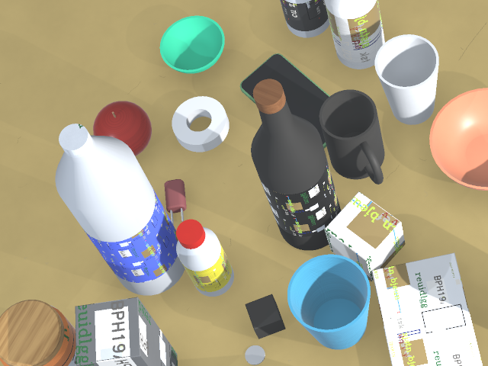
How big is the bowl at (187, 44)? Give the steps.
Real span ≈ 8.1 cm
Edges: (160, 44), (223, 44)
Span in the image = 223 - 160 = 63 px
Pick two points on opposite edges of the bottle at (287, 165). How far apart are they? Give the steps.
Real span ≈ 7.3 cm
Edges: (258, 175), (324, 153)
Span in the image = sqrt((324 - 258)^2 + (175 - 153)^2) = 70 px
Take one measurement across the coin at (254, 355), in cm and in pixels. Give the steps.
Real span ≈ 2.2 cm
Edges: (248, 362), (262, 348)
Span in the image = sqrt((262 - 248)^2 + (362 - 348)^2) = 20 px
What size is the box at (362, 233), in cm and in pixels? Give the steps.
Real span ≈ 8.1 cm
Edges: (339, 213), (391, 258)
Span in the image = sqrt((391 - 339)^2 + (258 - 213)^2) = 69 px
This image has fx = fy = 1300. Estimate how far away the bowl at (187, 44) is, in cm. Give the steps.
Distance from the camera = focal length * real span / span in the image = 1300 * 8.1 / 63 = 167.1 cm
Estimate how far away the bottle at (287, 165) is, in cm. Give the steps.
Distance from the camera = focal length * real span / span in the image = 1300 * 7.3 / 70 = 135.6 cm
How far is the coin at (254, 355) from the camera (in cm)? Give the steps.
Distance from the camera = focal length * real span / span in the image = 1300 * 2.2 / 20 = 143.0 cm
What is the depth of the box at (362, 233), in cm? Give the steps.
Distance from the camera = focal length * real span / span in the image = 1300 * 8.1 / 69 = 152.6 cm
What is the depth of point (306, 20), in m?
1.621
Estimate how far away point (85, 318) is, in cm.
134.0
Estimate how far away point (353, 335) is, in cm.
141.8
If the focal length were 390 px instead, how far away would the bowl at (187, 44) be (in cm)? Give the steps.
Distance from the camera = focal length * real span / span in the image = 390 * 8.1 / 63 = 50.1 cm
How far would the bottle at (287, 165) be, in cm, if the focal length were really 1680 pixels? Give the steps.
Distance from the camera = focal length * real span / span in the image = 1680 * 7.3 / 70 = 175.2 cm
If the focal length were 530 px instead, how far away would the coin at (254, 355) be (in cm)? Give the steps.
Distance from the camera = focal length * real span / span in the image = 530 * 2.2 / 20 = 58.3 cm
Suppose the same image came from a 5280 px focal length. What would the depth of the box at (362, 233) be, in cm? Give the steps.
Distance from the camera = focal length * real span / span in the image = 5280 * 8.1 / 69 = 619.8 cm
